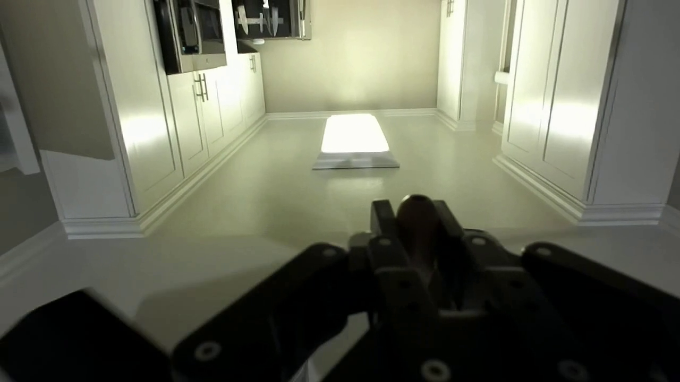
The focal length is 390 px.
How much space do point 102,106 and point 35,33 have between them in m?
0.321

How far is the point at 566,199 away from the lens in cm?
196.5

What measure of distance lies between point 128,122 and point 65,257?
60.0 centimetres

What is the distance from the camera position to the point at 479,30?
3.793 m

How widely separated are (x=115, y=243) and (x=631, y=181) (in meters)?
2.288

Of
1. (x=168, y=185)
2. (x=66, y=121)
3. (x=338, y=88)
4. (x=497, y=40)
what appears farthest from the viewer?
(x=338, y=88)

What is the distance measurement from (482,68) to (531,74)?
1713 millimetres

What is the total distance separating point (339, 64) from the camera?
4.543 m

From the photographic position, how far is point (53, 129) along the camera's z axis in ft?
5.090

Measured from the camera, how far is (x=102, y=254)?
5.205ft

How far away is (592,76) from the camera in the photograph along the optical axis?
5.615ft

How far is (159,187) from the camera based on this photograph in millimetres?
1894

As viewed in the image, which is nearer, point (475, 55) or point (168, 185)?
point (168, 185)

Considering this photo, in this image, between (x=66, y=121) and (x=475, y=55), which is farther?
(x=475, y=55)

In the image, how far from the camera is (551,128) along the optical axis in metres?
2.107

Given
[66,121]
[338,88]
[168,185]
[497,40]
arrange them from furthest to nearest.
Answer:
1. [338,88]
2. [497,40]
3. [168,185]
4. [66,121]

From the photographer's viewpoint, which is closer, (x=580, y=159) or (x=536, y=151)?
(x=580, y=159)

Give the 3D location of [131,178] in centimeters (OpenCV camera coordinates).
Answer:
(-88.7, -5.9, 164.5)

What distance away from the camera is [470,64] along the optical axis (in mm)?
3907

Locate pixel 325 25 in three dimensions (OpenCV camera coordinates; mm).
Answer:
(-185, -1875, 4386)

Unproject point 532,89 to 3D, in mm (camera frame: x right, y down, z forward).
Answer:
(1135, -614, 2329)

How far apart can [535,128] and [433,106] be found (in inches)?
99.06

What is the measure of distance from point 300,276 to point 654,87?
6.643ft
